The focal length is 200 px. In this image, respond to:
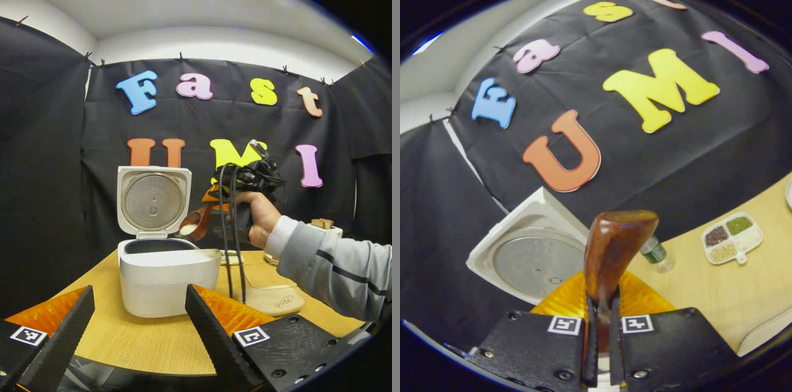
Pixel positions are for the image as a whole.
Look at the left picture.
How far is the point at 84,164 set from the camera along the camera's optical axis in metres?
0.915

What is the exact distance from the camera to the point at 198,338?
294 mm

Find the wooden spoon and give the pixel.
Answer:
(195, 223)

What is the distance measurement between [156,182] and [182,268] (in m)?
0.305

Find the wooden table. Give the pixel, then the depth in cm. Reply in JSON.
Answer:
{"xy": [149, 348], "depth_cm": 24.8}

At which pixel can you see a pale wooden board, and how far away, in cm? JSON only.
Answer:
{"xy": [273, 298], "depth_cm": 39.0}

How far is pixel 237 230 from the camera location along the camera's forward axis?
1.149 feet

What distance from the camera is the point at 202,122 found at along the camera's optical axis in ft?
3.329

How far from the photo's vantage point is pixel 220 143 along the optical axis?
1019mm

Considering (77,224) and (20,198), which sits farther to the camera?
(77,224)

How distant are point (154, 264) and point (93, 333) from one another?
0.212 metres

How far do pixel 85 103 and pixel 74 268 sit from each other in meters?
1.084

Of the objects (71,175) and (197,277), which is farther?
(71,175)

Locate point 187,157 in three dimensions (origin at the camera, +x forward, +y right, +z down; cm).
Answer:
(100.5, -3.8, -22.6)

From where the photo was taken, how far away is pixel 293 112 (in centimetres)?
101.8

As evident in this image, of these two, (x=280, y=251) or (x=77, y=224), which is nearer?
(x=280, y=251)

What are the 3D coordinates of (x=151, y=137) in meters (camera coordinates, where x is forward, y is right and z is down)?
(0.991, -0.226, -0.356)

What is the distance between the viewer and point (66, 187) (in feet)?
2.632

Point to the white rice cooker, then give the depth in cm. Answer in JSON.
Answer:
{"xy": [166, 279], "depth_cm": 34.0}

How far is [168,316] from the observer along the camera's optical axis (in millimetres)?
356

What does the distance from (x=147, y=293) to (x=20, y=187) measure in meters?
0.694
